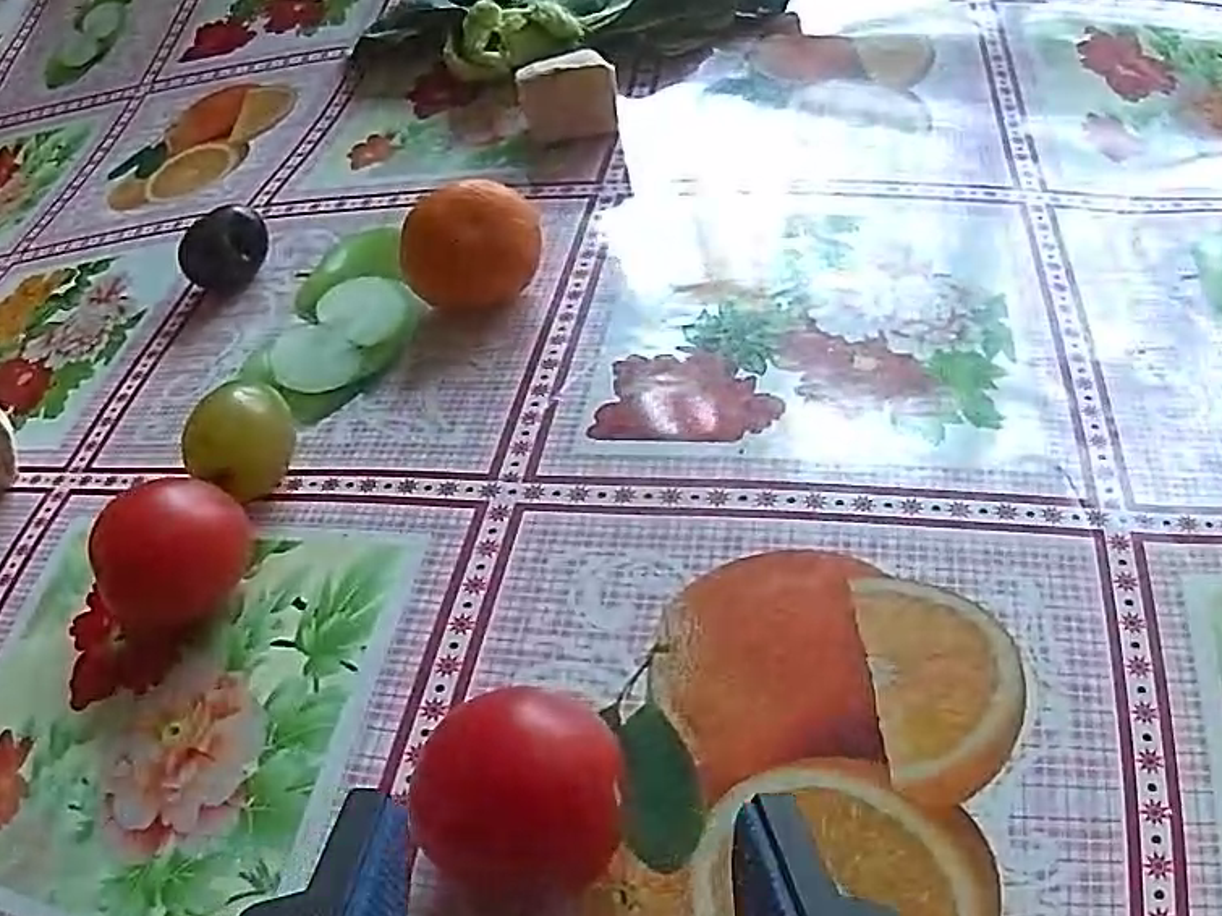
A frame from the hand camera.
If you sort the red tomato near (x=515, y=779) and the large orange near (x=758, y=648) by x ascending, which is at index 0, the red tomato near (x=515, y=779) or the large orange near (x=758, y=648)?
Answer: the red tomato
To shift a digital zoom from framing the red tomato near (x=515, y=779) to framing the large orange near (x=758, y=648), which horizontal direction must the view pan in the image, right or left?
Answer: right
